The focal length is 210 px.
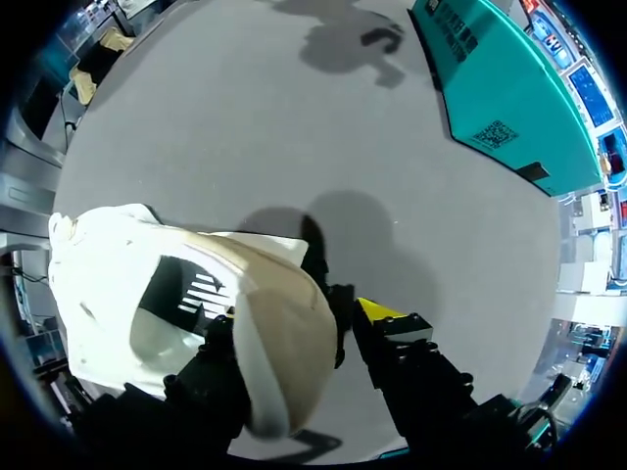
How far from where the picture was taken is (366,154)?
0.166 metres

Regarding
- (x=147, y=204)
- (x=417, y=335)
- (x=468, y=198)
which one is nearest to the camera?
(x=417, y=335)

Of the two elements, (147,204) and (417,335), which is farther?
(147,204)

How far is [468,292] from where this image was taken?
0.523ft

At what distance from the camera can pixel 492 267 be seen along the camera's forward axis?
0.539ft

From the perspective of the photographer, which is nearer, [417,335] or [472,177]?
[417,335]

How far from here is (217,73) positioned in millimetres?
167

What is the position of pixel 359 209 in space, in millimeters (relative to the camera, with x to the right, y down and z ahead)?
(32, -13, 161)

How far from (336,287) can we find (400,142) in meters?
0.139

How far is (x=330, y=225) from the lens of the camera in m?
0.158

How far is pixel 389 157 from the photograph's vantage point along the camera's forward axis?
0.551 feet

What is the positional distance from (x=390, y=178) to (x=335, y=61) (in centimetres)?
15.0

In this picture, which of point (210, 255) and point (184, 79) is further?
point (184, 79)

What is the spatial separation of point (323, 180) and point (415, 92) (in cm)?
15.8

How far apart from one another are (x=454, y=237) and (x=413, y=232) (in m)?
0.047

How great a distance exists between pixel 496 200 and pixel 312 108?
0.741ft

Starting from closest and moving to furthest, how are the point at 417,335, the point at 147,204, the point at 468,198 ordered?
1. the point at 417,335
2. the point at 147,204
3. the point at 468,198

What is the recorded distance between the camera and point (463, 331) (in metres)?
0.155

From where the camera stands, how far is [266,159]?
16.0 centimetres

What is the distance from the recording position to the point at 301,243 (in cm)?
15.1

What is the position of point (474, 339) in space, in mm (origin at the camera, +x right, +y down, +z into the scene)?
(173, 126, 154)

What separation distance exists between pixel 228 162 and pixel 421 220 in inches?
6.74

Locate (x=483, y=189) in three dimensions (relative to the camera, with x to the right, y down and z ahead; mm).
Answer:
(183, -40, 174)
